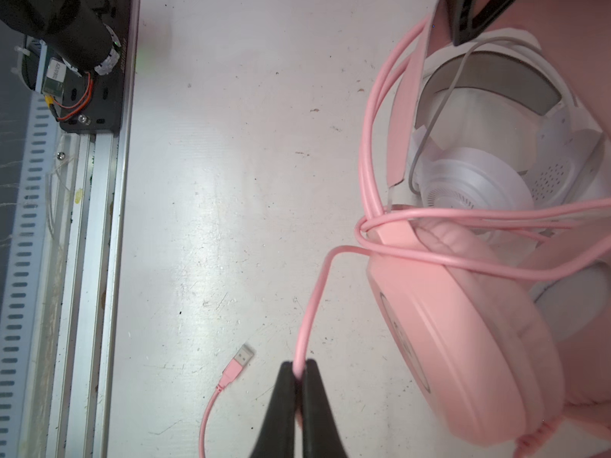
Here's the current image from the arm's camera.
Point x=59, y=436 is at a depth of 269 millimetres.
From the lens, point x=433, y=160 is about 248 millimetres away.
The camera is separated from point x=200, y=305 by 290 millimetres.
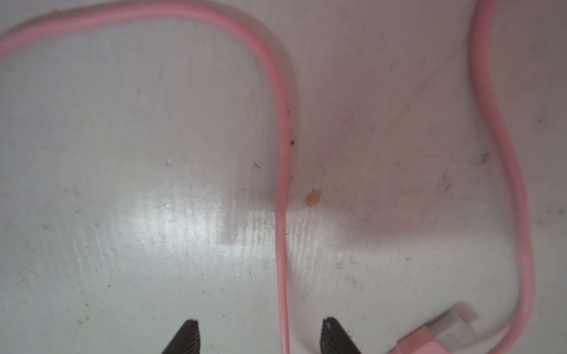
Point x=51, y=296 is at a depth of 127 millimetres.
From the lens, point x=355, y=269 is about 122 millimetres away.
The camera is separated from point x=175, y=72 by 91 millimetres.
